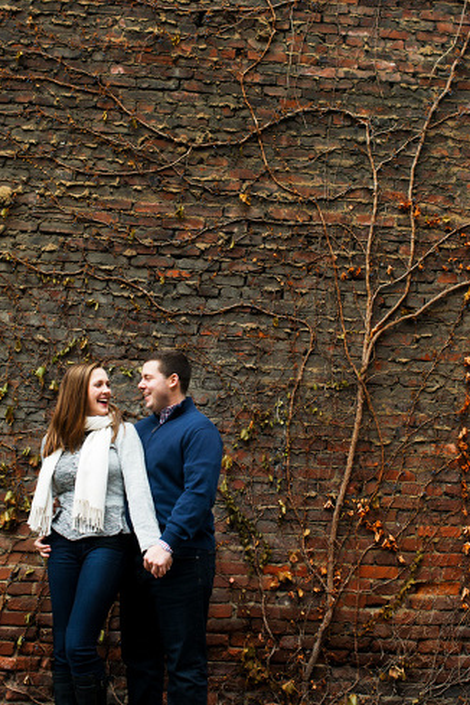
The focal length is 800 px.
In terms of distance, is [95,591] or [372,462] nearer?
[95,591]

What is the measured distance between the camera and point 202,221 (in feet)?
14.7

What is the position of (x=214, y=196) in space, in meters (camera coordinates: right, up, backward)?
(-0.12, 0.88, -4.49)

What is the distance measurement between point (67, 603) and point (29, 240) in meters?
2.03

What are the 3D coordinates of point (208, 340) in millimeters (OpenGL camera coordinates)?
(-146, 66, -4404)

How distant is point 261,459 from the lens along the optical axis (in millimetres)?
4346

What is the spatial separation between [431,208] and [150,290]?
5.57ft

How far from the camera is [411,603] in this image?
430 centimetres

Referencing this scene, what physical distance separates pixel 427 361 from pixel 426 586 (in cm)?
120

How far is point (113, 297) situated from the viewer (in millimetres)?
4396

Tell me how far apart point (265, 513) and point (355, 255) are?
1.51 m

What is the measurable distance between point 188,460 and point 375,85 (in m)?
2.63

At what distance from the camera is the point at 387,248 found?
4547 millimetres

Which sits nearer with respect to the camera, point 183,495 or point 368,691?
point 183,495

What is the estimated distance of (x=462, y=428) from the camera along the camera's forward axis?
444cm

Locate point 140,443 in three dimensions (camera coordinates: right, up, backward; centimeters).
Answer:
(-39, -37, -336)

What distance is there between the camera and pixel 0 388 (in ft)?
14.2

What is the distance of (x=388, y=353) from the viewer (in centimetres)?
447

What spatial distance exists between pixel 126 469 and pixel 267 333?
4.64 ft

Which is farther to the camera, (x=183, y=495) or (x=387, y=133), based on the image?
(x=387, y=133)

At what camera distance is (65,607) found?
3272mm
